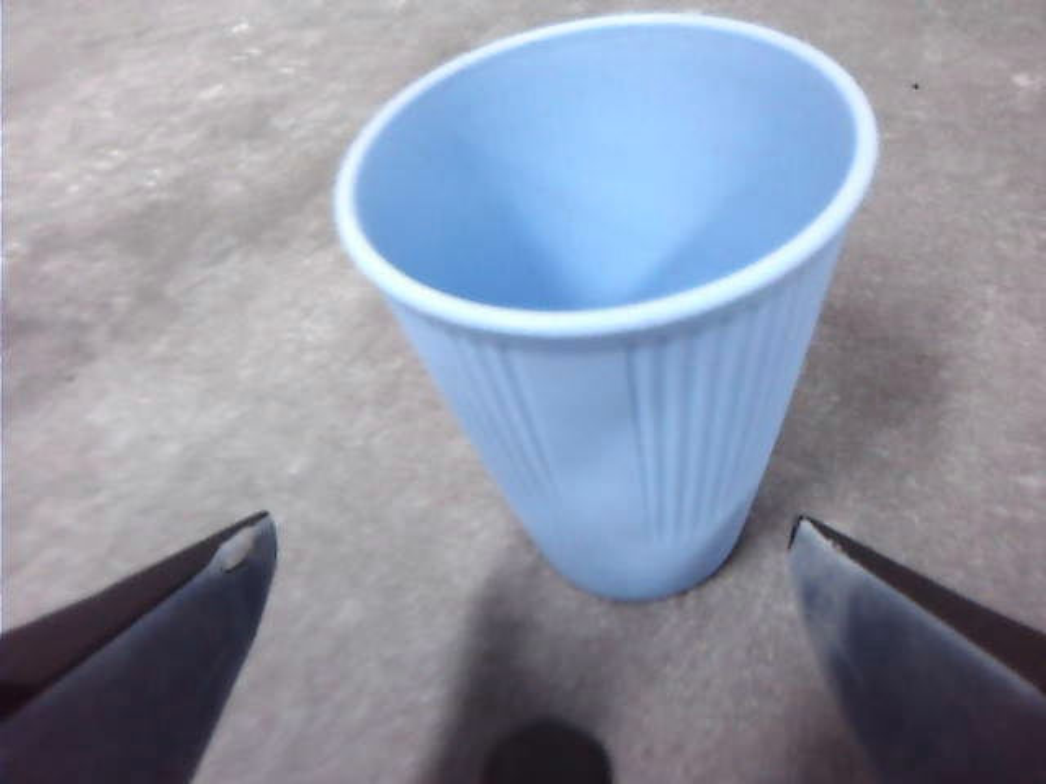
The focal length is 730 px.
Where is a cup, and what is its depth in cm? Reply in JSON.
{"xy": [597, 216], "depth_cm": 16.3}
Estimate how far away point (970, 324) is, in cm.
21.6
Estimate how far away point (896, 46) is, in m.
0.32
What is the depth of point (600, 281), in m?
0.17
